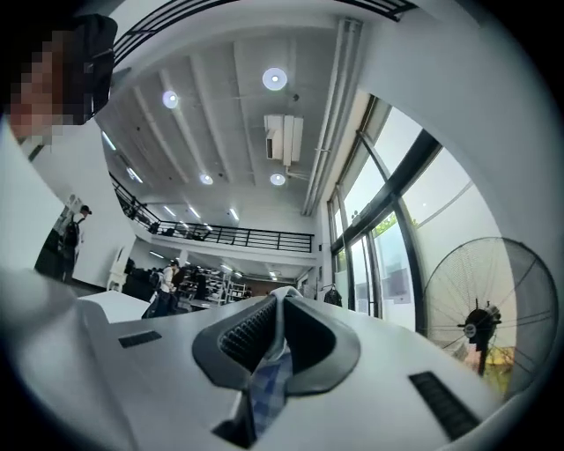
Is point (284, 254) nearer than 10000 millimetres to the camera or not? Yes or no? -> Yes
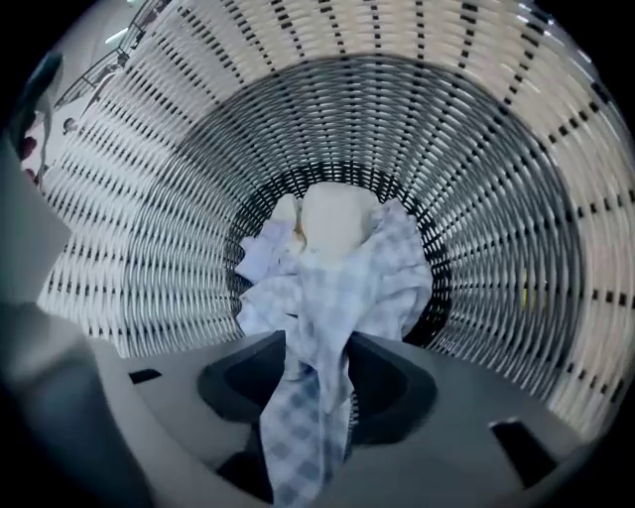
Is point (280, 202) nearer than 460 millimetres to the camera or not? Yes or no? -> Yes
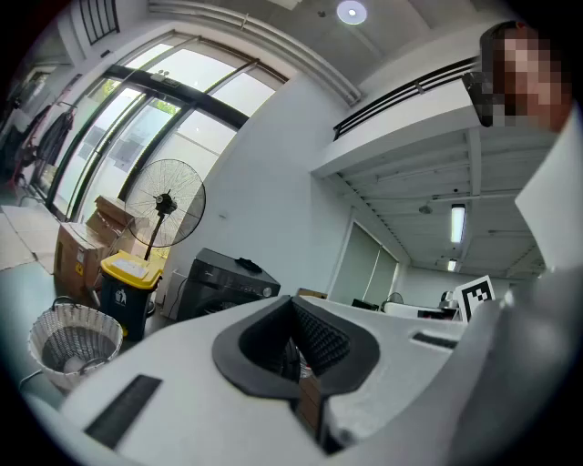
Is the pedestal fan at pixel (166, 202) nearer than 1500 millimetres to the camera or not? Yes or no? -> Yes
